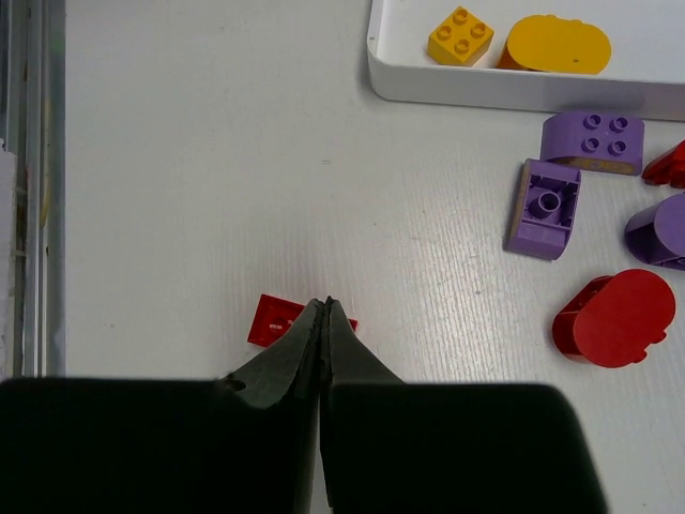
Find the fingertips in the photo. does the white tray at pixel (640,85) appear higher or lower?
In the photo, the white tray at pixel (640,85) appears higher than the fingertips.
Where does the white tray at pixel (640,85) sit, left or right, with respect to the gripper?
Confirmed: right.
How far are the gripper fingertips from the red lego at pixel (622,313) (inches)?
7.3 inches in a straight line.
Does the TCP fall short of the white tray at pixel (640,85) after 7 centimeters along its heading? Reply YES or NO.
YES
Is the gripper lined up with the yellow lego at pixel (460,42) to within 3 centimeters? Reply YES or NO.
NO
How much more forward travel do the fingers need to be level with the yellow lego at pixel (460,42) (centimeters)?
21.2 centimeters along the approach axis.
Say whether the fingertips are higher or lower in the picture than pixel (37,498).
In the picture, the fingertips appear higher than pixel (37,498).
